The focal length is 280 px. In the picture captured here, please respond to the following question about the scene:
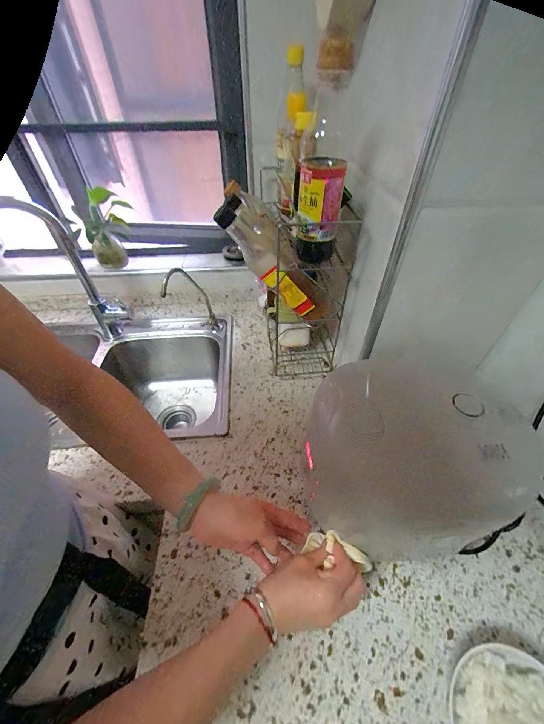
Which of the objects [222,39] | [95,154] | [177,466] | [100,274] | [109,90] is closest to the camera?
[177,466]

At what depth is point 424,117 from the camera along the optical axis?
0.240 m

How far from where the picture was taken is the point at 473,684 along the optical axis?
30.2 centimetres

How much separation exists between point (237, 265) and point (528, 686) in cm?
88.7

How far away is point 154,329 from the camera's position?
809 mm

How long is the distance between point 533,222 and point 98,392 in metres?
0.587

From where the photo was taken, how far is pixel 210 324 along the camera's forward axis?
30.79 inches

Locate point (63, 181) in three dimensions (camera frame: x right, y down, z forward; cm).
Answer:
(-54.4, -47.3, 74.0)

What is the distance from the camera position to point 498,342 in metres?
0.509

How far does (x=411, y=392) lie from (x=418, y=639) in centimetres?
31.4

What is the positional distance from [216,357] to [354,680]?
69.0 centimetres

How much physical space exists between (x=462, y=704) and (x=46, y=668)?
0.420m

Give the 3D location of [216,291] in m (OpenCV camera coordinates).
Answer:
(-0.170, -0.217, 0.874)

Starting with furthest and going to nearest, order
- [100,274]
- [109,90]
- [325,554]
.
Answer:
1. [109,90]
2. [100,274]
3. [325,554]

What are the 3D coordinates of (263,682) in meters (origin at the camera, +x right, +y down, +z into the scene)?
(-0.010, 0.380, 0.336)

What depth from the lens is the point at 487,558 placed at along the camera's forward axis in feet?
1.374

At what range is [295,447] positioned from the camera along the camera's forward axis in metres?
0.545

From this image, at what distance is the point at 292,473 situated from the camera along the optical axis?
0.510 meters

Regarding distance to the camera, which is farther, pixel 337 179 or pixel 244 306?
pixel 244 306

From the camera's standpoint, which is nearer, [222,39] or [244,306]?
[222,39]

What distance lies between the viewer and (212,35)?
589mm

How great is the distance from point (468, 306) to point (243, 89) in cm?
61.5

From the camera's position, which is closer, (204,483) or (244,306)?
(204,483)
